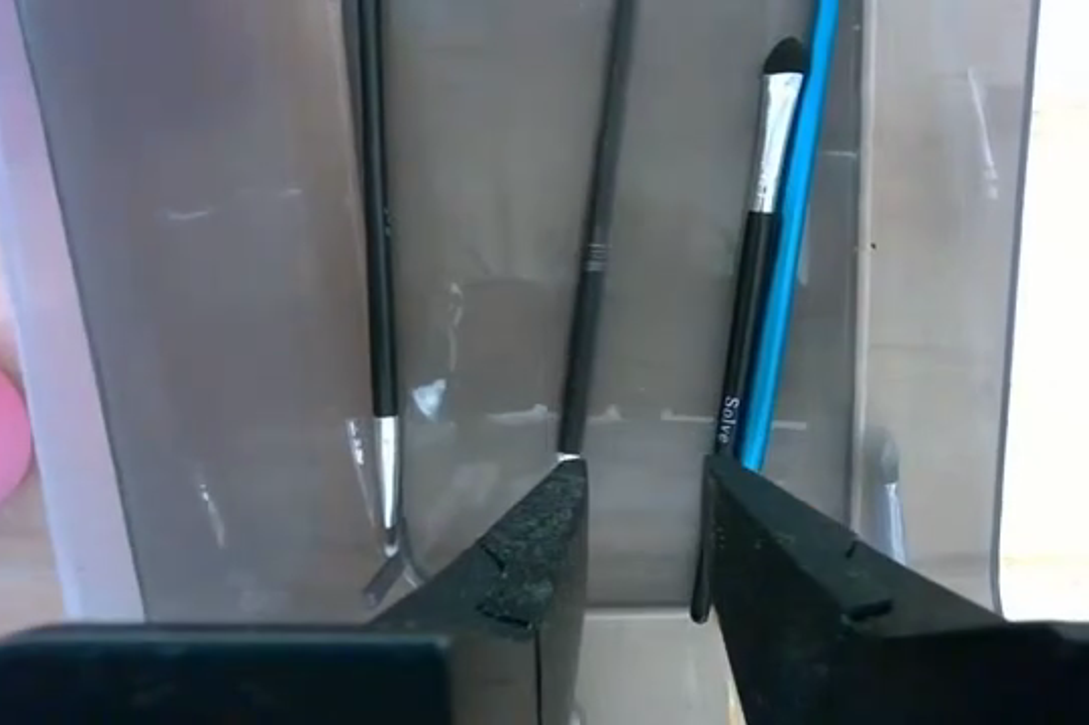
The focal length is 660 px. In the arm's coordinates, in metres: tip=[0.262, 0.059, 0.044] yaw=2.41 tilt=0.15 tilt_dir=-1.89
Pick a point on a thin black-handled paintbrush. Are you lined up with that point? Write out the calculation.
Thin black-handled paintbrush: pixel (582, 346)
Going straight down, the gripper lands at: (640, 394)
Gap right in the image ≈ -0.014 m
Gap up in the image ≈ 0.013 m
Image right, in the arm's axes = (cos(yaw), sin(yaw)) = (cos(2.41), sin(2.41)) = (-0.744, 0.668)
Image up, in the arm's axes = (-sin(yaw), cos(yaw)) = (-0.668, -0.744)
Move = gap right · image right + gap up · image up = -0.014 · (-0.744, 0.668) + 0.013 · (-0.668, -0.744) = (0.002, -0.019) m
Target = tip + move = (0.262, 0.059) + (0.002, -0.019) = (0.264, 0.040) m
Length of the move = √(0.002² + (-0.019)²) = 0.019 m
Lined up (within 0.02 m)? 0.019 < 0.02, so yes
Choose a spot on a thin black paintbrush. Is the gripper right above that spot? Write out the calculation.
Thin black paintbrush: pixel (788, 59)
Going straight down, the gripper lands at: (640, 394)
Gap right in the image ≈ 0.033 m
Gap up in the image ≈ 0.079 m
Image right, in the arm's axes = (cos(yaw), sin(yaw)) = (cos(2.41), sin(2.41)) = (-0.744, 0.668)
Image up, in the arm's axes = (-sin(yaw), cos(yaw)) = (-0.668, -0.744)
Move = gap right · image right + gap up · image up = 0.033 · (-0.744, 0.668) + 0.079 · (-0.668, -0.744) = (-0.077, -0.037) m
Target = tip + move = (0.262, 0.059) + (-0.077, -0.037) = (0.185, 0.022) m
Length of the move = √((-0.077)² + (-0.037)²) = 0.085 m
Lined up (within 0.02 m)? 0.085 ≥ 0.02, so no
